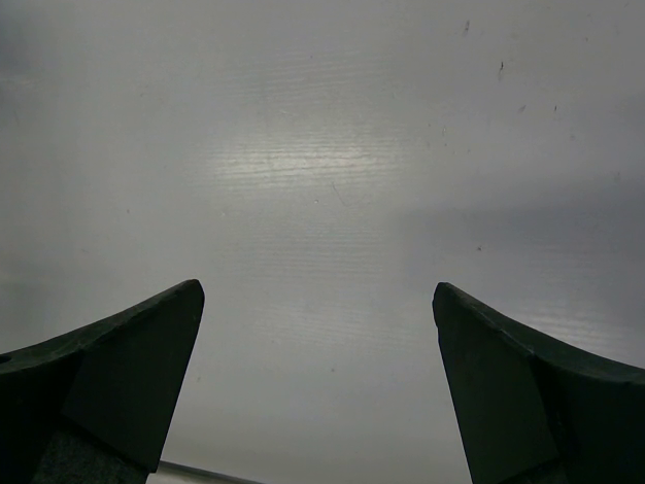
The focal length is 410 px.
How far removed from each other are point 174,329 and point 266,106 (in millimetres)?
232

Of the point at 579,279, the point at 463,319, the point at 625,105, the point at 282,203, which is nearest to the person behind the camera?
the point at 463,319

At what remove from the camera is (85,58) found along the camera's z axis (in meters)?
0.36

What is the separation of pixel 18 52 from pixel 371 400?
0.46m

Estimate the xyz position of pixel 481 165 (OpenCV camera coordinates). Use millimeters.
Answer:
(110, -53, 276)

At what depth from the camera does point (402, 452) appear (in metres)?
0.35

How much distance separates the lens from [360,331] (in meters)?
0.34

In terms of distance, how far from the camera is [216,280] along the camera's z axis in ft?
1.22

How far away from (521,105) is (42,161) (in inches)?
17.30

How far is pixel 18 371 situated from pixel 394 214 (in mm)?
261

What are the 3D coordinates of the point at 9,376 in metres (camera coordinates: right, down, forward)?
(-0.050, 0.022, 0.066)

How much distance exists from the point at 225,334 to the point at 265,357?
45 mm

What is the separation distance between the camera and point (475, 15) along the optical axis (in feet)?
0.84

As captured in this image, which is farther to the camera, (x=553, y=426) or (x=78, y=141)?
(x=78, y=141)

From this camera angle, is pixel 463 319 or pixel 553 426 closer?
pixel 553 426

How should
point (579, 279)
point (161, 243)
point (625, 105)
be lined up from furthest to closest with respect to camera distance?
point (161, 243) → point (579, 279) → point (625, 105)

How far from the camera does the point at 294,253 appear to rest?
33.9cm

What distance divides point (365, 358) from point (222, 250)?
0.16 metres

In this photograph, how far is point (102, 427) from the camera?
90 millimetres

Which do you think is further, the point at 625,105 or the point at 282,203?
the point at 282,203

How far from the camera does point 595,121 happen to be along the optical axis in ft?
0.81

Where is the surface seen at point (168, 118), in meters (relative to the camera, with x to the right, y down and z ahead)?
(-0.133, -0.106, 0.349)

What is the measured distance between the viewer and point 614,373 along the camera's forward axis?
6.5 cm
